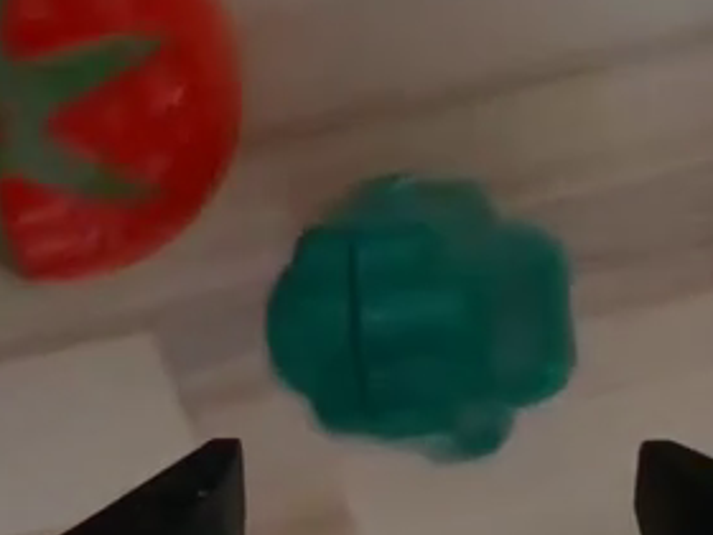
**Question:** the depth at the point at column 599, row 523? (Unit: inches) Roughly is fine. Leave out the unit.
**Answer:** 8

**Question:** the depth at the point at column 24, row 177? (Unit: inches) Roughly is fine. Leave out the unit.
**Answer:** 4

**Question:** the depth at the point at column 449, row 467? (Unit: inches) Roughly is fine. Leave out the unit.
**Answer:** 7

